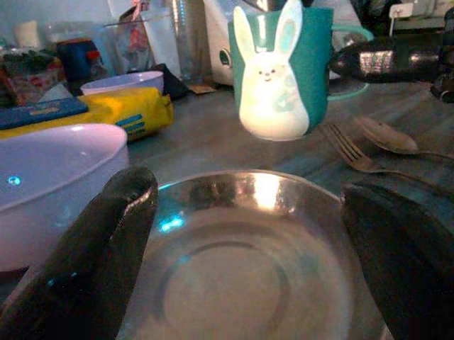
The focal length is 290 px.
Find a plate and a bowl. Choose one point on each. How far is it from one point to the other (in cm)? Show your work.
Plate: pixel (250, 258), depth ≈ 17.1 cm
Bowl: pixel (157, 81), depth ≈ 48.8 cm
Offset in the image plane ≈ 24.6 cm
Depth offset = 48.8 − 17.1 = 31.7 cm
Distance = √(offset in the image plane² + depth offset²) = √(24.6² + 31.7²) = 40.1 cm
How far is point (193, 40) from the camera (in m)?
0.630
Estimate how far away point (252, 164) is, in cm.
28.3
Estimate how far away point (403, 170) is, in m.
0.243
